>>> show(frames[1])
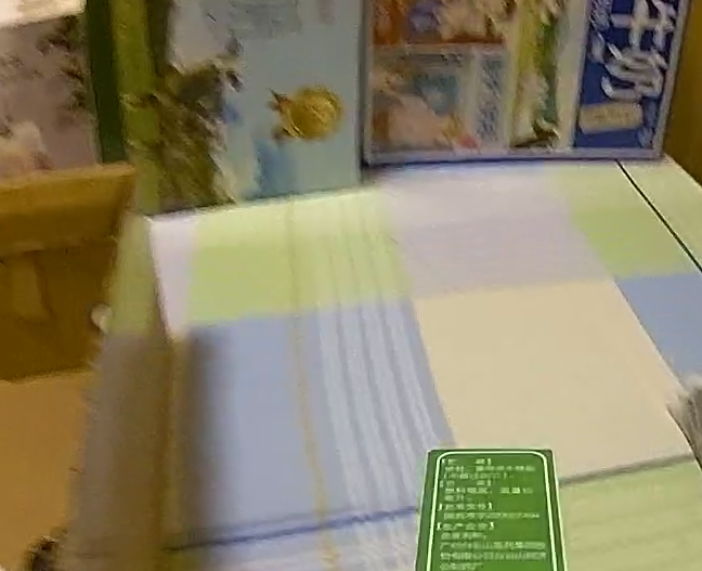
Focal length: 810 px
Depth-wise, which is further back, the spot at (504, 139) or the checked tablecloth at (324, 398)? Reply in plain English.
Between the checked tablecloth at (324, 398) and the spot at (504, 139), the one that lies farther from the camera is the spot at (504, 139).
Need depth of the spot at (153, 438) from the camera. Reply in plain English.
The z-distance from the camera to the spot at (153, 438) is 382 mm.
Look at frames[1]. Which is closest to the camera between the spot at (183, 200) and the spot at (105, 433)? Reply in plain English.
Of the spot at (183, 200) and the spot at (105, 433), nearest the camera position is the spot at (105, 433).
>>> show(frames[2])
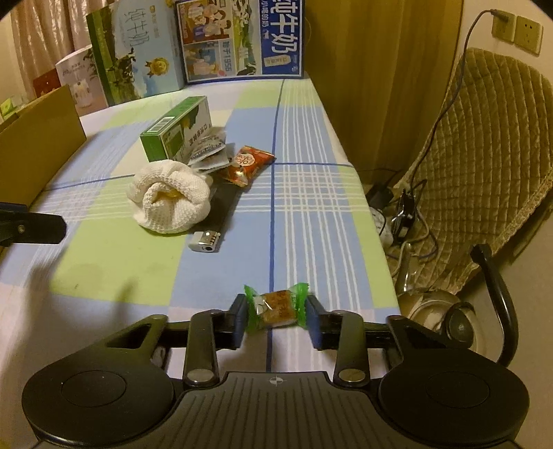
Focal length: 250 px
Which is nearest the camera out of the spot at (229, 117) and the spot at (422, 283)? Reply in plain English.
Comparing the spot at (229, 117) with the spot at (422, 283), the nearer to the camera is the spot at (229, 117).
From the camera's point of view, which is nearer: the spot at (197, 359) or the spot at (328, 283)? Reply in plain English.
Looking at the spot at (197, 359) and the spot at (328, 283), the camera sits closer to the spot at (197, 359).
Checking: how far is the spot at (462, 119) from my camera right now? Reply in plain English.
The spot at (462, 119) has a depth from the camera of 481 mm.
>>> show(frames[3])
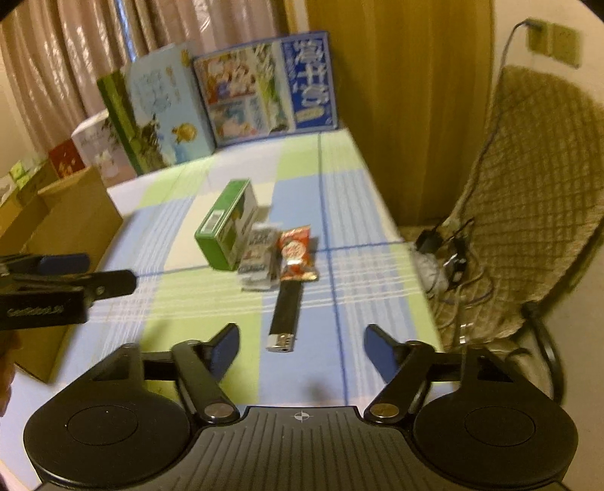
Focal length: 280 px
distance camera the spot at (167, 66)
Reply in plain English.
The distance from the camera to the spot at (167, 66) is 409 mm.
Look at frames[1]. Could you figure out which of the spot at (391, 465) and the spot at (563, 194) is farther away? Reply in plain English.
Out of the spot at (391, 465) and the spot at (563, 194), the one further from the camera is the spot at (563, 194).
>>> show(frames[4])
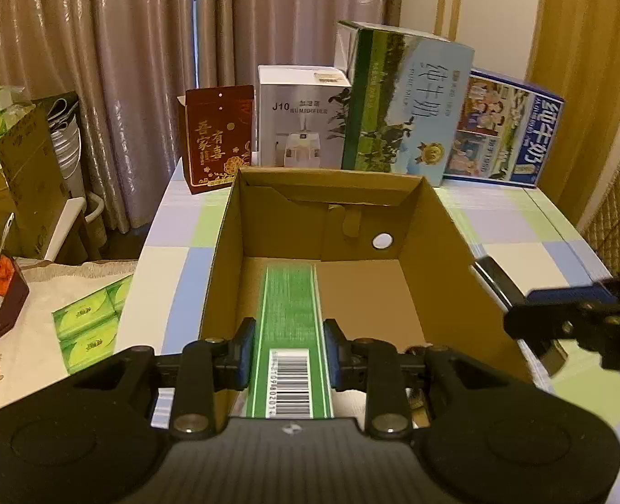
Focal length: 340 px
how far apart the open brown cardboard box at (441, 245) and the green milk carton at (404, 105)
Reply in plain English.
The segment joining the open brown cardboard box at (441, 245) and the green milk carton at (404, 105) has a length of 273 mm.
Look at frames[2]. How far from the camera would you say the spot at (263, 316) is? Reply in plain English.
Looking through the camera, the spot at (263, 316) is about 159 mm away.
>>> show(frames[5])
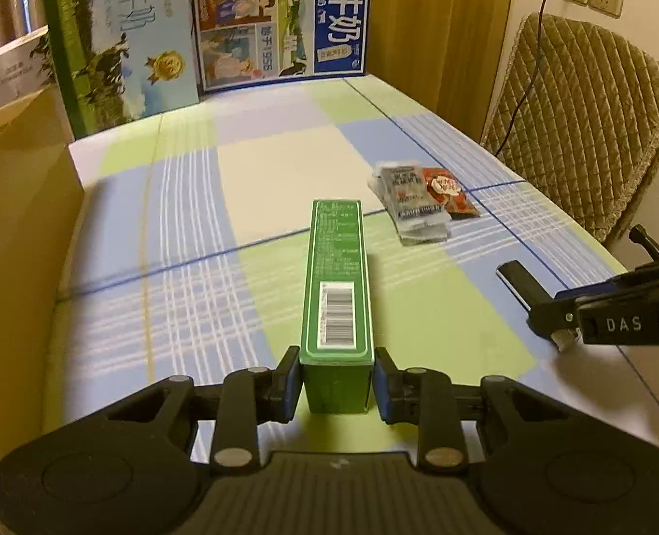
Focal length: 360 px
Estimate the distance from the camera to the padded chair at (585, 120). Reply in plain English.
Relative to the camera, the padded chair at (585, 120) sits at a depth of 559 mm.
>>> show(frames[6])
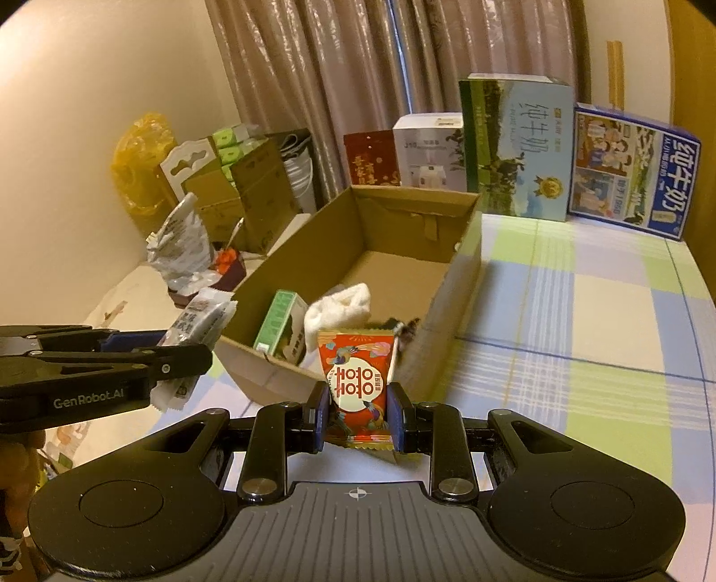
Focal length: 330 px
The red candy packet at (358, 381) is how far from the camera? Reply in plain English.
The distance from the camera to the red candy packet at (358, 381) is 145 mm.
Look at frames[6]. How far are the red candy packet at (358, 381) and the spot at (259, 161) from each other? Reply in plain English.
The Euclidean distance from the red candy packet at (358, 381) to the spot at (259, 161) measures 1309 mm.
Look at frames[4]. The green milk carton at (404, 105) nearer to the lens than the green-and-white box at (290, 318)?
No.
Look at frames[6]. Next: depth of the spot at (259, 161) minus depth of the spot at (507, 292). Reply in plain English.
From the viewpoint, the spot at (259, 161) is farther than the spot at (507, 292) by approximately 764 mm.
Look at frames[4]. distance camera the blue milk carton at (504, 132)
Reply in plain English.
The range from the camera to the blue milk carton at (504, 132) is 569 mm.
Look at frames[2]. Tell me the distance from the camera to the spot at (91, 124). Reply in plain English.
From the look of it, the spot at (91, 124) is 440 mm from the camera.
